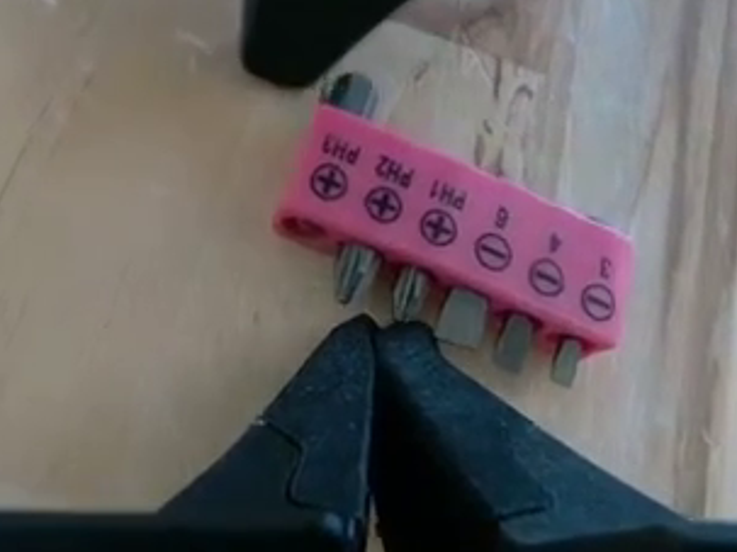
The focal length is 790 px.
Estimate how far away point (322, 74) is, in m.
0.110
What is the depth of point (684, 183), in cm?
12.0
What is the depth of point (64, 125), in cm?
10.3
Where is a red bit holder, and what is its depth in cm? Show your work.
Location: (380, 195)
Endpoints: (296, 168), (622, 321)
Span in pixels = sqrt((622 - 296)^2 + (321 - 168)^2) = 360 px
Actual span: about 4.6 cm
Distance from the camera = focal length * actual span / span in pixels = 790 * 4.6 / 360 = 10.1 cm
